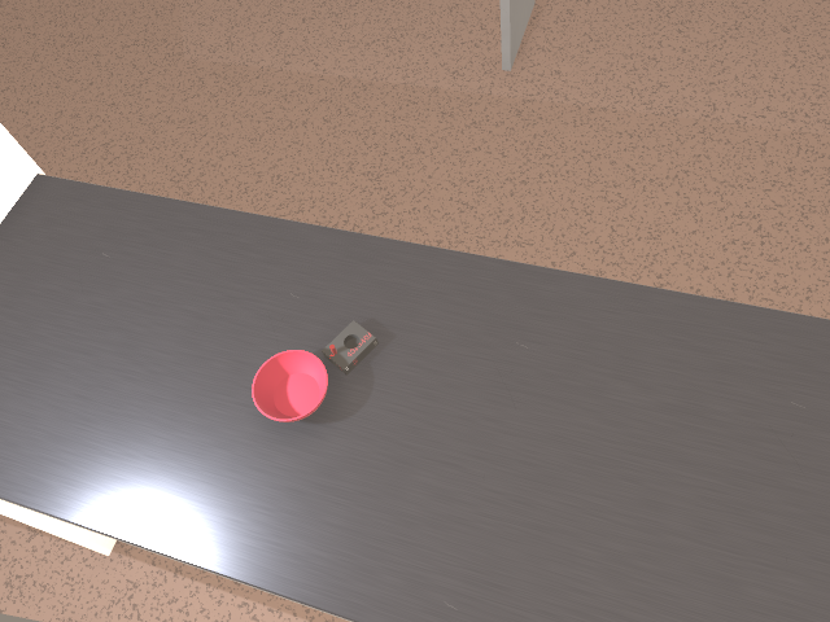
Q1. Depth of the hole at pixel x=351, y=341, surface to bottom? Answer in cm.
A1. 1.2

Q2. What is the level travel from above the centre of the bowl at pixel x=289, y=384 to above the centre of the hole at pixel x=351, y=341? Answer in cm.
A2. 10.4

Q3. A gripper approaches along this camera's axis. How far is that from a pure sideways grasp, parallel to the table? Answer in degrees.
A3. 58

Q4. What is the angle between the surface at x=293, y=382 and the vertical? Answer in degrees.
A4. 90

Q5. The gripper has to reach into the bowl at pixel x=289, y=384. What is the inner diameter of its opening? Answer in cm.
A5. 9.9

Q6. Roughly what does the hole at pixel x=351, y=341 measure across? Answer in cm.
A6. 2.3

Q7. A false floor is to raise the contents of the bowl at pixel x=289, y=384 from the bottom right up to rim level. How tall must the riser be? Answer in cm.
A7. 3.3

